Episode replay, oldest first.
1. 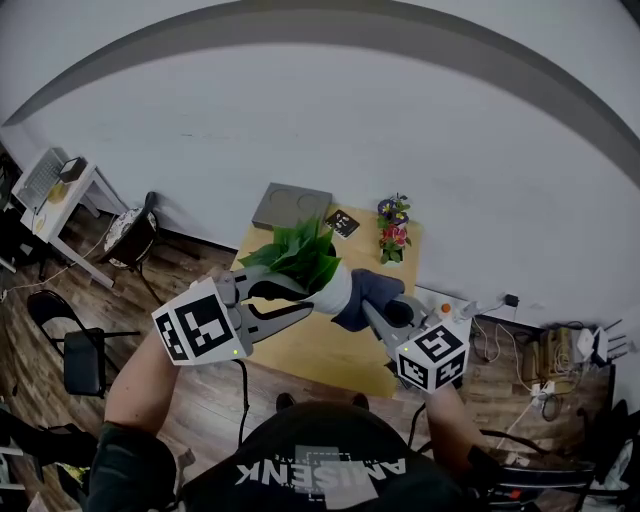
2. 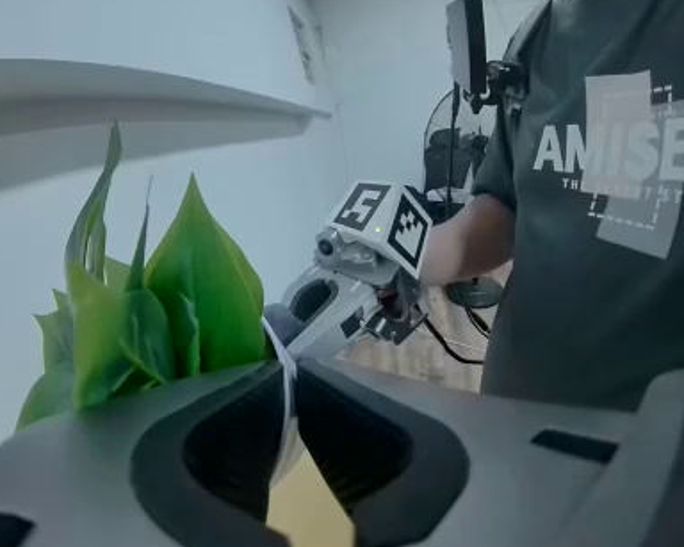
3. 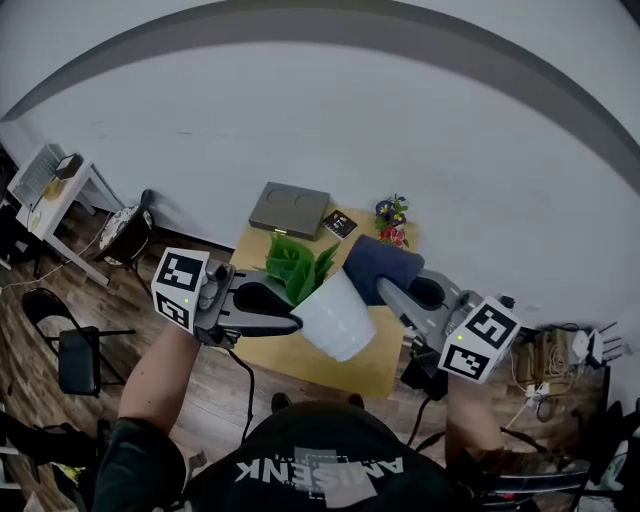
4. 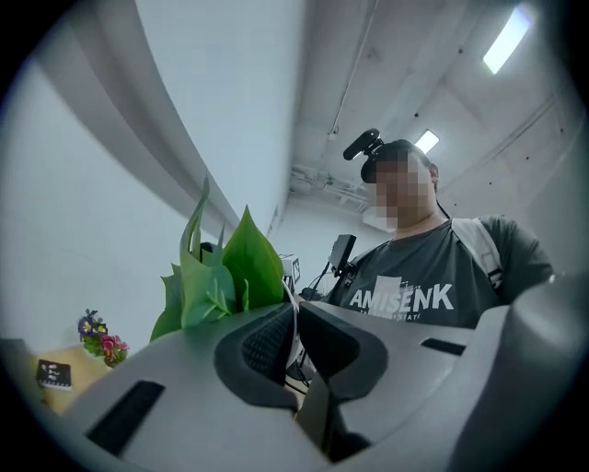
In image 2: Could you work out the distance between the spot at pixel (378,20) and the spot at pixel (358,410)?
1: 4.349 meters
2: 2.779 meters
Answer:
2
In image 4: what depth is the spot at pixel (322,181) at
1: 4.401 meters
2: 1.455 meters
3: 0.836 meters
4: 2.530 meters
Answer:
4
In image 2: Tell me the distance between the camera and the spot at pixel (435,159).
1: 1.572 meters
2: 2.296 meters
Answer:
2
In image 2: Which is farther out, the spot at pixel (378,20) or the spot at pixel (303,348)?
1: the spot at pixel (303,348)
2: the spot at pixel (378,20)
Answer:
2
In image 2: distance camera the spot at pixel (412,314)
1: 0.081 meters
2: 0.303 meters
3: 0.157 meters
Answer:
2
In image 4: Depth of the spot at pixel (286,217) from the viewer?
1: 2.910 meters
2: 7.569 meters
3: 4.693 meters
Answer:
1
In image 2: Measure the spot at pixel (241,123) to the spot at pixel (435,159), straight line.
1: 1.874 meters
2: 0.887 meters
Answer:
1
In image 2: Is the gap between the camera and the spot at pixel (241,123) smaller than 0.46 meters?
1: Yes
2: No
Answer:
2
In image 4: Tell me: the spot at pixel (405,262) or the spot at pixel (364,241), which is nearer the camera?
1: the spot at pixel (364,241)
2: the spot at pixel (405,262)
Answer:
2
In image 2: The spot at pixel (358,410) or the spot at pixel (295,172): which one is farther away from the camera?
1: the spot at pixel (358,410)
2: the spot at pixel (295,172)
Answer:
2
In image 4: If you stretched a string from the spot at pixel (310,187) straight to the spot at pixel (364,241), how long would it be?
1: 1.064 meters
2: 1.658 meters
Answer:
2
